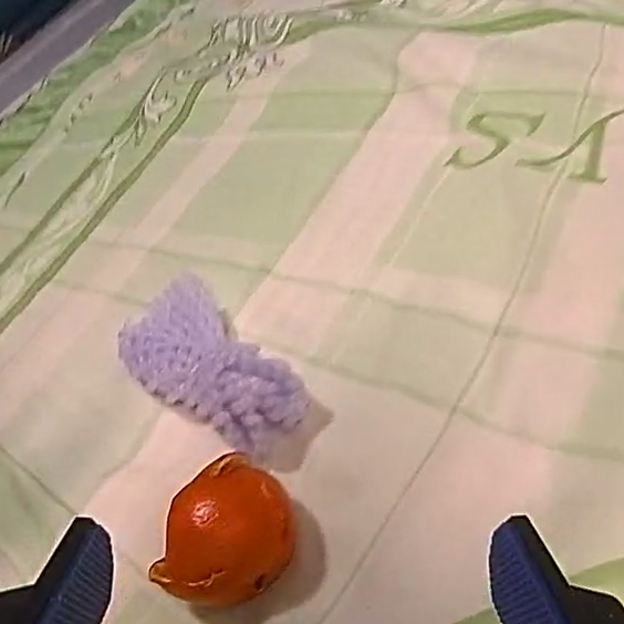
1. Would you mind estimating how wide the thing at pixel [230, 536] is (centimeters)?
~5.0cm.
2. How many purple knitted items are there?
There is one purple knitted item.
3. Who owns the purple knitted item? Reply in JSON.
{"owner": null, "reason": "can't tell from the photo"}
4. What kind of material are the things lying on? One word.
Fabric
